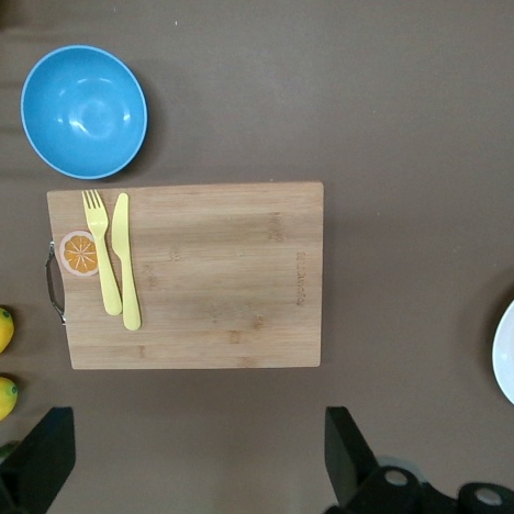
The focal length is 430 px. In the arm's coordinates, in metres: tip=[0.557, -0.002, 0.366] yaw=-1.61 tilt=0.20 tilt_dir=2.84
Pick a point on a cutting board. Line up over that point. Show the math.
Cutting board: at (192, 276)
Going straight down, the gripper lands at: (234, 222)
Gap right in the picture ≈ -0.052 m
Gap up in the picture ≈ -0.067 m
Picture right, in the arm's axes = (cos(yaw), sin(yaw)) = (cos(-1.61), sin(-1.61)) = (-0.039, -0.999)
Picture up, in the arm's axes = (-sin(yaw), cos(yaw)) = (0.999, -0.039)
Move = gap right × picture right + gap up × picture up = -0.052 × (-0.039, -0.999) + (-0.067) × (0.999, -0.039) = (-0.065, 0.055) m
Target = tip + move = (0.557, -0.002) + (-0.065, 0.055) = (0.492, 0.053) m
Length of the move = √((-0.065)² + 0.055²) = 0.085 m
Lined up before moving (within 0.02 m)? 0.085 ≥ 0.02, so no
